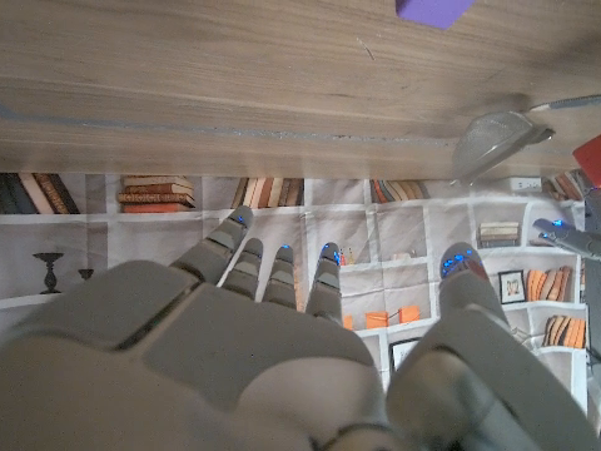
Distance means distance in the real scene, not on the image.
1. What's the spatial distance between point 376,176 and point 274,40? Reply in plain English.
Taking depth into account, point 376,176 and point 274,40 are 20.9 inches apart.
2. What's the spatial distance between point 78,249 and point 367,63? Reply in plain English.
Taking depth into account, point 78,249 and point 367,63 are 25.4 inches apart.
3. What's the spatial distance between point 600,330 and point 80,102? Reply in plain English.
Taking depth into account, point 600,330 and point 80,102 are 96.6 inches apart.
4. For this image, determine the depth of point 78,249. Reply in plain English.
In this image, the depth of point 78,249 is roughly 23.9 inches.
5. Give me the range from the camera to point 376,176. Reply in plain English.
The picture puts point 376,176 at a depth of 28.7 inches.
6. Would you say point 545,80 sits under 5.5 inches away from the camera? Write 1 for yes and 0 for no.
0
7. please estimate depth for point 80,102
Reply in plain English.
In this image, the depth of point 80,102 is roughly 13.1 inches.
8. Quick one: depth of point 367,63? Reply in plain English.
From the viewpoint of this photo, point 367,63 is 11.1 inches away.
